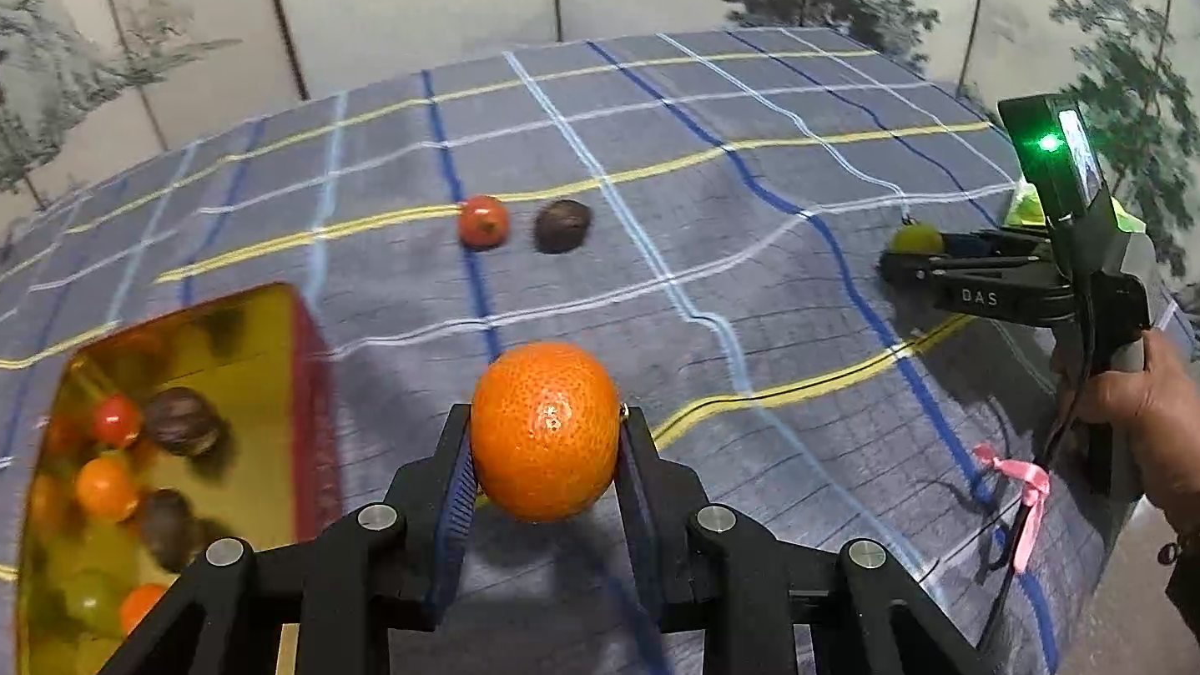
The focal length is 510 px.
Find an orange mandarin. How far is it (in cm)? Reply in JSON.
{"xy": [546, 430], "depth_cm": 10.0}
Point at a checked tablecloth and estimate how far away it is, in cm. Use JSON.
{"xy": [709, 190], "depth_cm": 34.5}
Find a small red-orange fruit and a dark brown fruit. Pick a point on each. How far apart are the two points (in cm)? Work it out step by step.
Small red-orange fruit: at (482, 219), depth ≈ 30.6 cm
Dark brown fruit: at (562, 224), depth ≈ 30.2 cm
Offset across the image ≈ 4.8 cm
Depth offset = 30.6 − 30.2 = 0.4 cm
Straight-line distance = √(offset across the image² + depth offset²) = √(4.8² + 0.4²) = 4.8 cm
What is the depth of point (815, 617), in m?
0.059
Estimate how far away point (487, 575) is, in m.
0.174
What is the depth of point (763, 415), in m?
0.213
